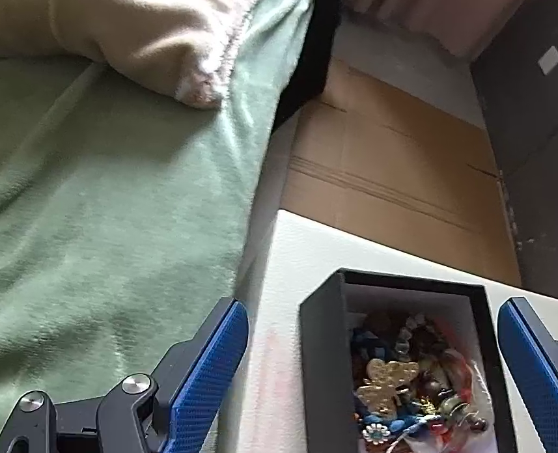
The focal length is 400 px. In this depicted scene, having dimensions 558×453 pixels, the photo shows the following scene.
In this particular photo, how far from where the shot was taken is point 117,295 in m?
0.21

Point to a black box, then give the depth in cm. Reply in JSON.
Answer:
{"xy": [329, 401], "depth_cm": 18.4}

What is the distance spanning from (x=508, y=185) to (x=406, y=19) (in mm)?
772

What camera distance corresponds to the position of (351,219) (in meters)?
0.89

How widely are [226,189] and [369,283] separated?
0.12 meters

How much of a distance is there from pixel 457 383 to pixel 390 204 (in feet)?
2.51

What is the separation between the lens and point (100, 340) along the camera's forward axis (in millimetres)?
196

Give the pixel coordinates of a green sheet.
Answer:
(10, 212)

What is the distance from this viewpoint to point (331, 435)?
177 millimetres

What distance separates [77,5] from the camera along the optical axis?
0.734ft

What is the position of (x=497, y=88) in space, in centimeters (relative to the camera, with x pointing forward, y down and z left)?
(127.5, -52.1, -80.5)

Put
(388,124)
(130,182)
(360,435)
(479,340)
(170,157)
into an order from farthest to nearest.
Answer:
(388,124) > (170,157) > (130,182) > (479,340) > (360,435)

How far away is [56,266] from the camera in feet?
0.68

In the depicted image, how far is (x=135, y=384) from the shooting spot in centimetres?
8.4

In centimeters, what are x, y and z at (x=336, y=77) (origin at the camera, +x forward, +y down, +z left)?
(115.1, -45.1, -16.3)

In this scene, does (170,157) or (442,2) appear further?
(442,2)

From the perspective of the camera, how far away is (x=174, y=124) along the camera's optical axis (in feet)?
0.94

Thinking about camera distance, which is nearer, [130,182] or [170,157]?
[130,182]

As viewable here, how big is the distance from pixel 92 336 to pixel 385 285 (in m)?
0.16
